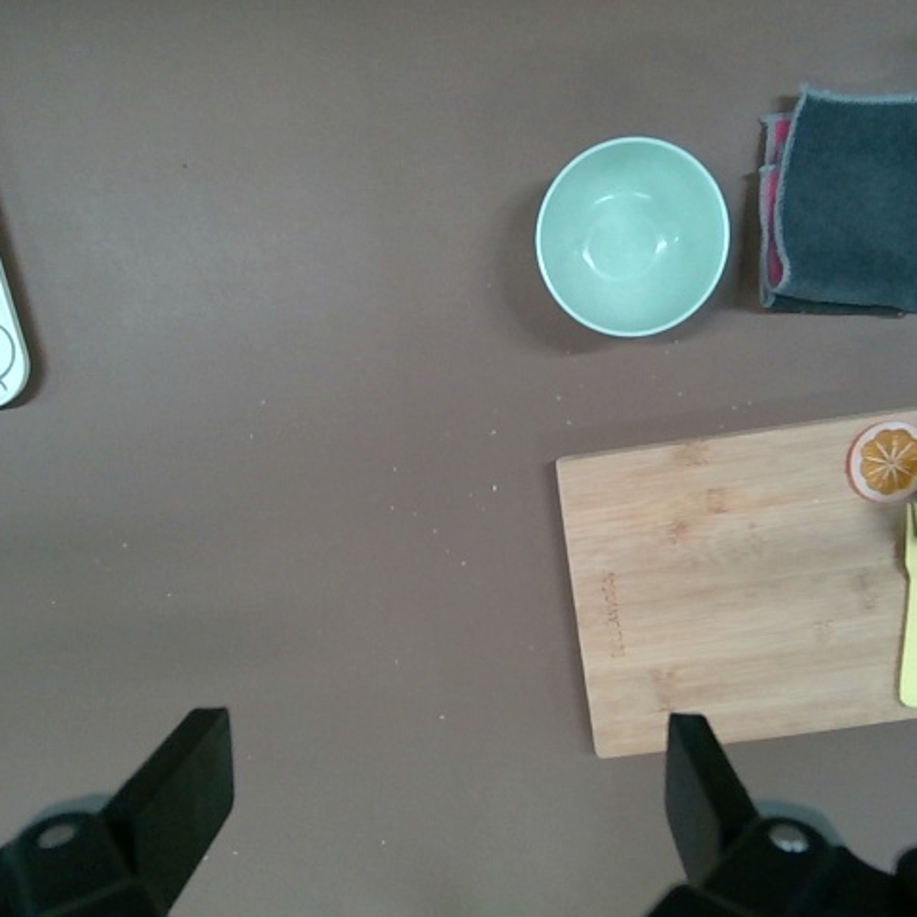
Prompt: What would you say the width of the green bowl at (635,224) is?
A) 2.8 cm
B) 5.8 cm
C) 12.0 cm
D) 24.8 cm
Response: C) 12.0 cm

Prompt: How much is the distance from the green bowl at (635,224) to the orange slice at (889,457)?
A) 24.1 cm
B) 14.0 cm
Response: A) 24.1 cm

